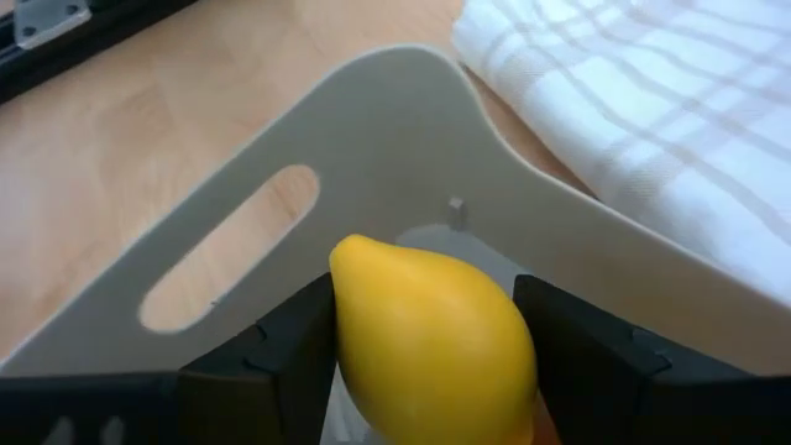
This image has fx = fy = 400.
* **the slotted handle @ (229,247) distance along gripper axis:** 6.0 cm
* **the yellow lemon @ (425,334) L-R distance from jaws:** Left 0.5 cm
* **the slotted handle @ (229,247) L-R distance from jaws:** Left 8.3 cm
